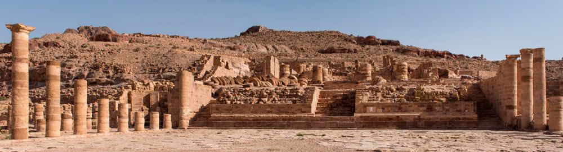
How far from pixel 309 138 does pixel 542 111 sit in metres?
8.44

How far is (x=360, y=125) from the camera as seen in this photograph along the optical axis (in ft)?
72.3

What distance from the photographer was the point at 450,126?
2139cm

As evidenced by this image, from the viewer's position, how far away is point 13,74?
54.1 feet

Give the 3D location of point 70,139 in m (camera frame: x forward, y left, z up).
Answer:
(16.92, 6.31, -1.92)

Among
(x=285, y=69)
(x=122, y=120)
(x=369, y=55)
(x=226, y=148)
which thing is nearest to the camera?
(x=226, y=148)

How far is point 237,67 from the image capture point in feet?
172

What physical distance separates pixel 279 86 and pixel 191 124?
6341 mm

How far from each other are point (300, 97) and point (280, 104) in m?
1.56

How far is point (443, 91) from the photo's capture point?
81.9 feet

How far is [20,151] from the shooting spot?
12.6 m

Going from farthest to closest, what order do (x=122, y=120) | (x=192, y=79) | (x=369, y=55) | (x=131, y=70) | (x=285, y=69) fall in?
1. (x=369, y=55)
2. (x=131, y=70)
3. (x=285, y=69)
4. (x=192, y=79)
5. (x=122, y=120)

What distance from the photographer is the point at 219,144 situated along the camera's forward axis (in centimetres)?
1439

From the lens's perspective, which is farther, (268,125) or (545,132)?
(268,125)

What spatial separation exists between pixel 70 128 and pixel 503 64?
16725 mm

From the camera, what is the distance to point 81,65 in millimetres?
54438

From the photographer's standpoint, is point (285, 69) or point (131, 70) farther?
point (131, 70)

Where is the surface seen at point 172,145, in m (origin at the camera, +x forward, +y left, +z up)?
(14.33, 2.75, -1.76)

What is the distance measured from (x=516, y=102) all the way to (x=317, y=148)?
36.2 feet

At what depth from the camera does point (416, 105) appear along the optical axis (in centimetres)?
2262

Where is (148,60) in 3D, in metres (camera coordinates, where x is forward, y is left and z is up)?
(56.69, 13.25, 1.58)

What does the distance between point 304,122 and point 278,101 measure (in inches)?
115

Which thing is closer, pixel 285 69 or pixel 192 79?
pixel 192 79
